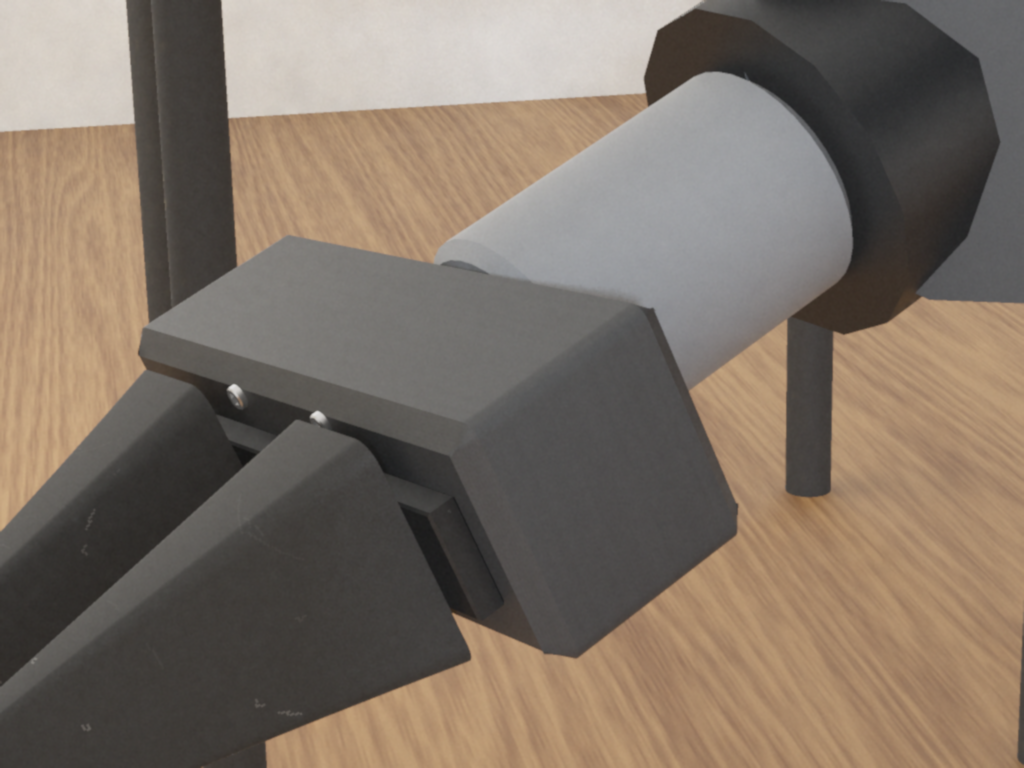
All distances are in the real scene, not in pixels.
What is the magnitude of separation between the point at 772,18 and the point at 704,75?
2.2 centimetres

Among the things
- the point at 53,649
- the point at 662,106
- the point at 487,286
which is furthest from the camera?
the point at 662,106

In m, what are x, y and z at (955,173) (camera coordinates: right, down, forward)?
(0.088, -0.042, 0.491)

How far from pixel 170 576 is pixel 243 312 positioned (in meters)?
0.092

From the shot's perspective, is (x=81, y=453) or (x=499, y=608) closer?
(x=499, y=608)

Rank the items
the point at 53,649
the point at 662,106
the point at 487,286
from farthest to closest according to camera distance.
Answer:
the point at 662,106 > the point at 487,286 > the point at 53,649

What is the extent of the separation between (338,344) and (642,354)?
0.067 metres

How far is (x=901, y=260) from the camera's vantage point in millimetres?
495

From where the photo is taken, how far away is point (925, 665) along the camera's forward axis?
1.265 meters

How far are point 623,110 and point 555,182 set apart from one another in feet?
7.169

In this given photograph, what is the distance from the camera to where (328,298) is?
1.587 ft

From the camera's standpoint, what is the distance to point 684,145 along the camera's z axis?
1.593ft

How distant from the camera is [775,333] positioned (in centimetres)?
183.9

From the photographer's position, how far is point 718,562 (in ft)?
4.614

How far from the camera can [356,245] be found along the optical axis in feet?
6.960

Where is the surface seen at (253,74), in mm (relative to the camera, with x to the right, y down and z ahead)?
(-279, -334, 2656)

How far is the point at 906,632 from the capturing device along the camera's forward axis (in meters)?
1.306

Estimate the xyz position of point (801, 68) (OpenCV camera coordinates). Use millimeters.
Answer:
(57, -62, 485)

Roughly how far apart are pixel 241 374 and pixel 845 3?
141mm

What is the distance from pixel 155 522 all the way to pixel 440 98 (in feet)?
7.408

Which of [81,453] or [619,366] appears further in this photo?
[81,453]

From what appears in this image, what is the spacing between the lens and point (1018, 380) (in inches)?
67.57
